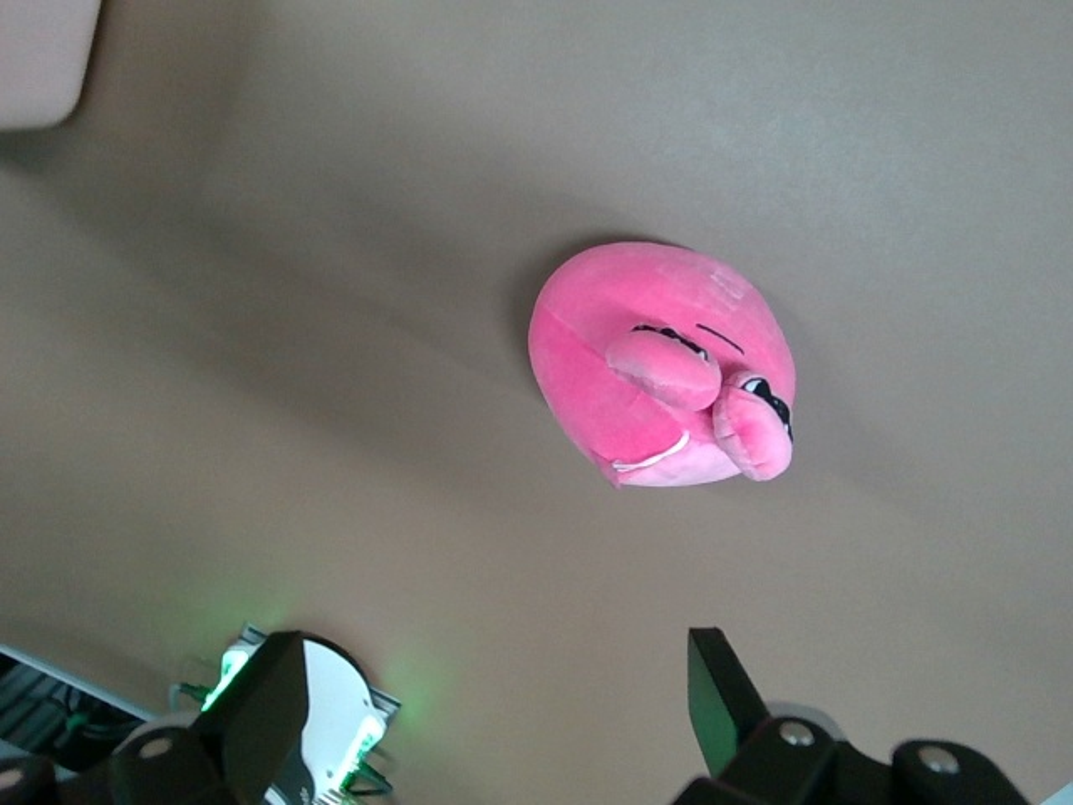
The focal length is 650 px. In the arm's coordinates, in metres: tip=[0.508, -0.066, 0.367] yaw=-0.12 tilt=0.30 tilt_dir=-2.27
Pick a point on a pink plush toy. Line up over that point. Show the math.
Pink plush toy: at (661, 359)
Spot straight below the gripper: (585, 357)
Offset right in the image ≈ 0.043 m
Offset up in the image ≈ 0.020 m
Image right, in the arm's axes = (cos(yaw), sin(yaw)) = (cos(-0.12), sin(-0.12)) = (0.993, -0.120)
Image up, in the arm's axes = (-sin(yaw), cos(yaw)) = (0.120, 0.993)
Move = offset right · image right + offset up · image up = 0.043 · (0.993, -0.120) + 0.020 · (0.120, 0.993) = (0.045, 0.015) m
Goal = tip + move = (0.508, -0.066) + (0.045, 0.015) = (0.553, -0.051) m
Distance to move = √(0.045² + 0.015²) = 0.047 m
Lined up already (within 0.02 m)? 0.047 ≥ 0.02, so no
